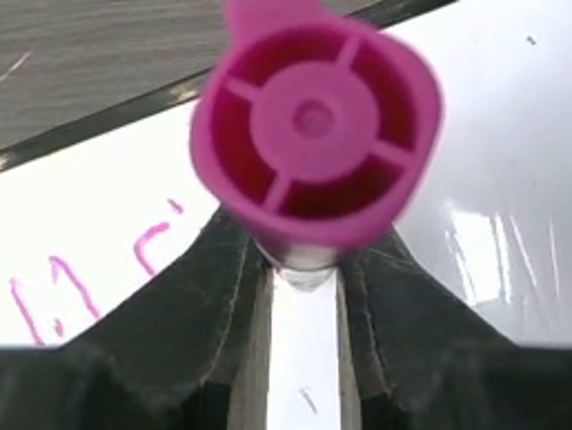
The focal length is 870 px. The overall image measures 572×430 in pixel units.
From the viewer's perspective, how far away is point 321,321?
0.21 m

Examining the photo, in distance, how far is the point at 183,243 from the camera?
21.8 centimetres

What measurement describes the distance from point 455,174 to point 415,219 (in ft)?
0.05

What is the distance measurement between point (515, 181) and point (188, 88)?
7.7cm

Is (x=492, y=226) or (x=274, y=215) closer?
(x=274, y=215)

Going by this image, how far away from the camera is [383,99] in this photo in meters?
0.06

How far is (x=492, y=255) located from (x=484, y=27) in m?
0.05

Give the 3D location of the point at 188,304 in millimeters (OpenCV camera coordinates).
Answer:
(-10, 9, 95)

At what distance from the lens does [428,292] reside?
0.10m

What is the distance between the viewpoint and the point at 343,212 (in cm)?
6.1

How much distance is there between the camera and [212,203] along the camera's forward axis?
8.33 inches

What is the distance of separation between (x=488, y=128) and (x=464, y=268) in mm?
33

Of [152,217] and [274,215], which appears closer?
[274,215]

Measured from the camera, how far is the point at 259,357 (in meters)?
0.10

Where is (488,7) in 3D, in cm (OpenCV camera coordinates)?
(4.1, -4.2, 17.2)

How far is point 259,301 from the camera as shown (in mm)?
99

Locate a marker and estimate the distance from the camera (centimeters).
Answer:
(319, 121), 5.8 centimeters
